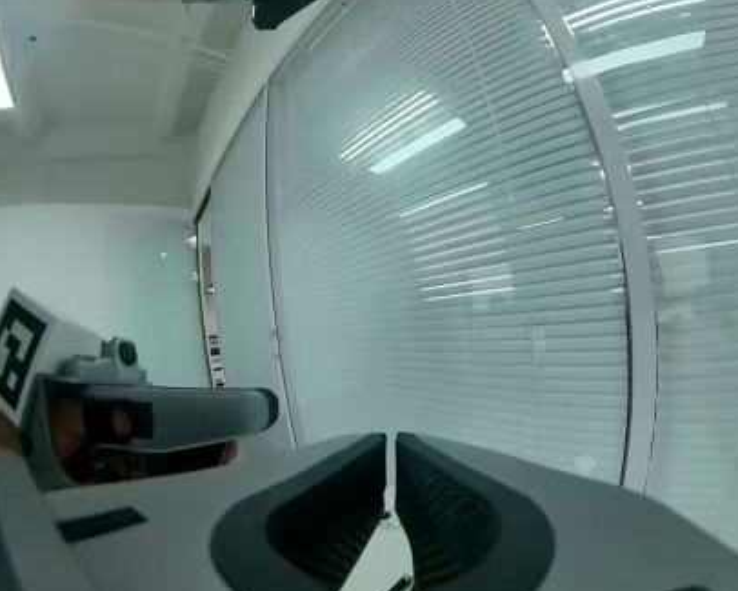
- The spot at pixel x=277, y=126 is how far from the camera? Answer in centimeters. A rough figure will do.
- About 104 centimeters.
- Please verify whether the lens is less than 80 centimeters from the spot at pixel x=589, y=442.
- Yes.
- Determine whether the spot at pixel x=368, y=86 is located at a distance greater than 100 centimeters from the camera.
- No.
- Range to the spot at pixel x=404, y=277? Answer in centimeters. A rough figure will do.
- About 59 centimeters.
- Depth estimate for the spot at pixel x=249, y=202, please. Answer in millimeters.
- About 1222 millimeters.
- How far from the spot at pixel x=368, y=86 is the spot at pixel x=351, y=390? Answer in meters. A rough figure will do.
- About 0.84 meters.
